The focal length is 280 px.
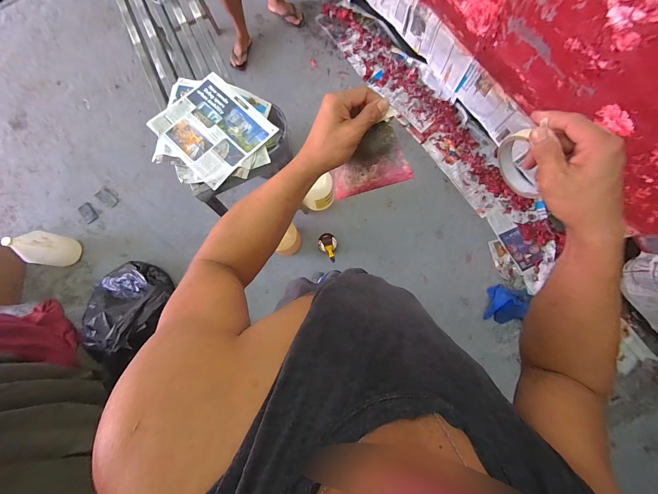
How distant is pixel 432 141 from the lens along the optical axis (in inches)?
62.16

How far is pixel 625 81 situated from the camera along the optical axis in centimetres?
86.8

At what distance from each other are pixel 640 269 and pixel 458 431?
1.68m

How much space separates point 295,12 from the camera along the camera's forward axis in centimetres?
167.7

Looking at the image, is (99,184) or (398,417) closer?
(398,417)

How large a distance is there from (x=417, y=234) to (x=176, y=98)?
46.59 inches

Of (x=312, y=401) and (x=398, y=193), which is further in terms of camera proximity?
(x=398, y=193)

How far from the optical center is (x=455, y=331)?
144.3 centimetres

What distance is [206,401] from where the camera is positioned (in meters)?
0.18

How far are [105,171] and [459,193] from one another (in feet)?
6.57

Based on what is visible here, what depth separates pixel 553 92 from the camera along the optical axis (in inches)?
41.56

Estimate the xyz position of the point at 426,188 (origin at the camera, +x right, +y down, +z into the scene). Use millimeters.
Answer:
(536, -320, 1523)

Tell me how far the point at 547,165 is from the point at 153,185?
1.81 meters

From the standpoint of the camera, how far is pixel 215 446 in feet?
0.55

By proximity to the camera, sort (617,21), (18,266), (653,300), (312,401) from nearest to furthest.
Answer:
(312,401)
(617,21)
(653,300)
(18,266)

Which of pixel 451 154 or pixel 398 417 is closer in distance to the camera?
pixel 398 417

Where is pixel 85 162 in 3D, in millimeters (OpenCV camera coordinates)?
(-1424, -493, 1622)

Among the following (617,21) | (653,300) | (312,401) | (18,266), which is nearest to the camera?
(312,401)

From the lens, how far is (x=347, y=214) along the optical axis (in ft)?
4.71

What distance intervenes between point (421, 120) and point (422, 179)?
36.4cm

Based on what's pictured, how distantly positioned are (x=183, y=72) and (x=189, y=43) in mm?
130

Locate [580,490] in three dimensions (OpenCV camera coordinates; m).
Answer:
(0.188, 0.182, 0.207)

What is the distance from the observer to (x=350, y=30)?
1715mm
